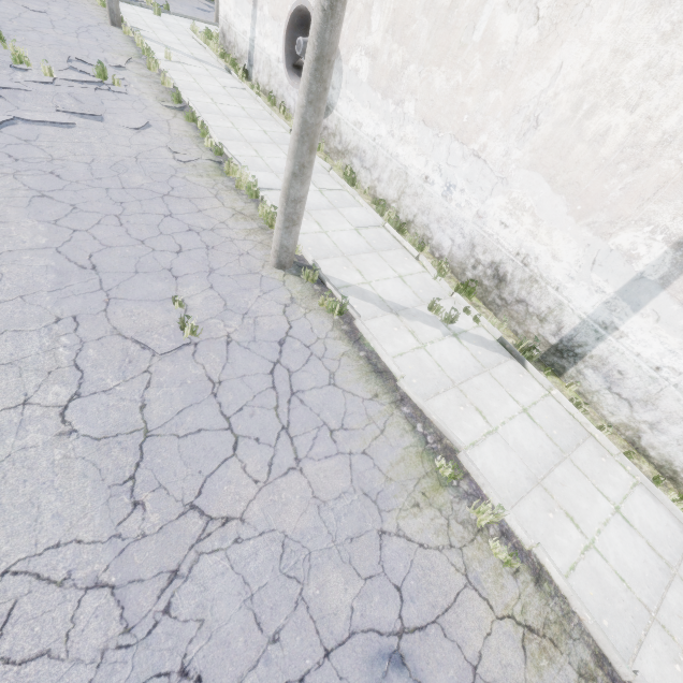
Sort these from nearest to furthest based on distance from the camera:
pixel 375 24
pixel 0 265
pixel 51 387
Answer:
pixel 51 387 < pixel 0 265 < pixel 375 24

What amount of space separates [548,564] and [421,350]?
12.4ft

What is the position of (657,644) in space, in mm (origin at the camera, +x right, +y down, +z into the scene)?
(4070, 3905, 4420)

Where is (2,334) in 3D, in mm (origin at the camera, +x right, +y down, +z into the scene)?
(-4586, -93, 4653)

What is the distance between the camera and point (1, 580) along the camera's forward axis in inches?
124

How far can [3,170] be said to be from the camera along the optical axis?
22.4 feet

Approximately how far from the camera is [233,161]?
9.74 metres

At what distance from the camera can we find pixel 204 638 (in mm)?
3277

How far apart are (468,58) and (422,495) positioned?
8903 mm

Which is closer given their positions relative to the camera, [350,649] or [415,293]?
[350,649]

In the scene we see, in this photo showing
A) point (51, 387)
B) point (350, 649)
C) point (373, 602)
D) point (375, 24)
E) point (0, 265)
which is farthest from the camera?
point (375, 24)

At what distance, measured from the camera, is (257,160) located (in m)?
10.4

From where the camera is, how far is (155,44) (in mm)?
14989

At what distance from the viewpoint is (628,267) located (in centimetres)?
612

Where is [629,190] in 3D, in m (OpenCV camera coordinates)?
(4.92, -2.57, 5.86)

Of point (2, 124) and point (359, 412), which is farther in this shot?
point (2, 124)

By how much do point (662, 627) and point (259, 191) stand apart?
10.8 metres

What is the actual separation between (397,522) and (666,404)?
548 centimetres

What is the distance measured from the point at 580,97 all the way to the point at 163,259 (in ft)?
26.5

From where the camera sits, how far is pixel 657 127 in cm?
541

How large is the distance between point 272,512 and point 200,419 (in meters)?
1.56

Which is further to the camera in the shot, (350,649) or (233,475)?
(233,475)

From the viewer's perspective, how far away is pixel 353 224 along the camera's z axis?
939 cm
